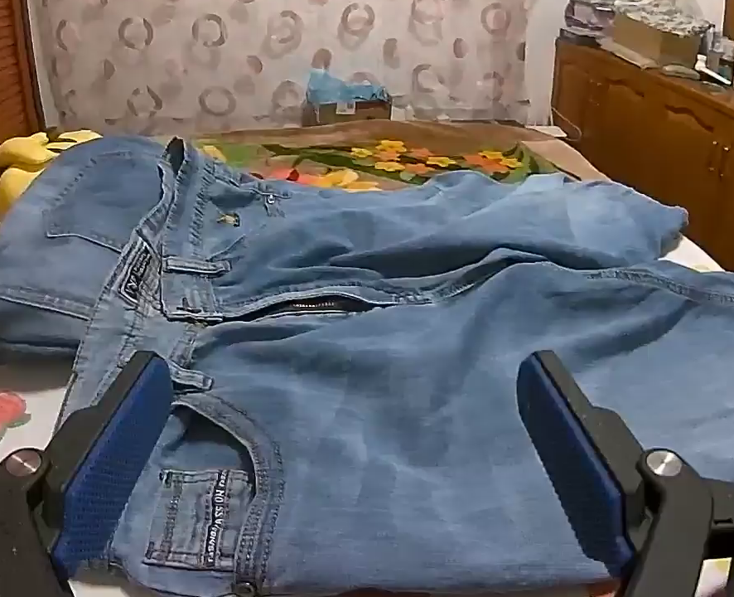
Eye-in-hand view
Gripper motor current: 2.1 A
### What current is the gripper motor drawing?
2.1 A

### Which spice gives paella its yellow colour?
Saffron

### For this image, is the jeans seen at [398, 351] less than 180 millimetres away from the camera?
nope

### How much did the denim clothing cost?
Can't tell from the photo

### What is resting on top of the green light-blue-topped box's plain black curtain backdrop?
The curtain at the back isn't plain black; it's pale with a pattern of rings.

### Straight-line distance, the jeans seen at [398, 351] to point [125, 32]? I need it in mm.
2006 millimetres

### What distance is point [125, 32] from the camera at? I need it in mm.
1679 millimetres

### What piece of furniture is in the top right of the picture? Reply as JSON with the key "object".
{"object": "wooden cabinet"}

